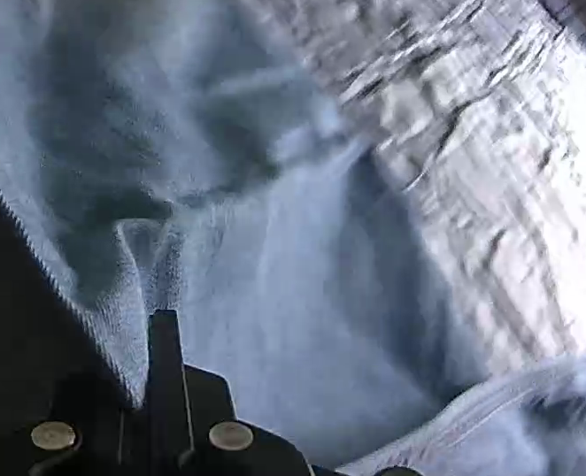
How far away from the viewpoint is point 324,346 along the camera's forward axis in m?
0.208

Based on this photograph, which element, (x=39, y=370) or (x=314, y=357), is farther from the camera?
(x=314, y=357)

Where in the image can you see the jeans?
[140,69]

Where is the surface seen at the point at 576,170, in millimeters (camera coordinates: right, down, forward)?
(276, -55, 473)

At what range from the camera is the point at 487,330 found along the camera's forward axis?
0.298 metres

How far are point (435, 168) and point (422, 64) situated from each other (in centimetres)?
10.2

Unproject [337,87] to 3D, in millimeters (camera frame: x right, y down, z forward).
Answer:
(29, -89, 324)

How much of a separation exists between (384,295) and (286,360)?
0.211 feet

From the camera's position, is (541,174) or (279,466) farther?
(541,174)

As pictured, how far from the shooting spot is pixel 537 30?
623 mm

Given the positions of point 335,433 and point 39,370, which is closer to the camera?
point 39,370

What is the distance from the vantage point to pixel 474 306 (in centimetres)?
30.1

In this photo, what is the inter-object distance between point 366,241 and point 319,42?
0.155 m

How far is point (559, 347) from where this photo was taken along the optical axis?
1.095ft

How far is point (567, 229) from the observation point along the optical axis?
0.409 meters

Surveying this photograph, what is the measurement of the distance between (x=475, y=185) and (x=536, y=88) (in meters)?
0.231

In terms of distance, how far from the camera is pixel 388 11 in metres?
0.412

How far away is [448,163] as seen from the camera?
1.145ft
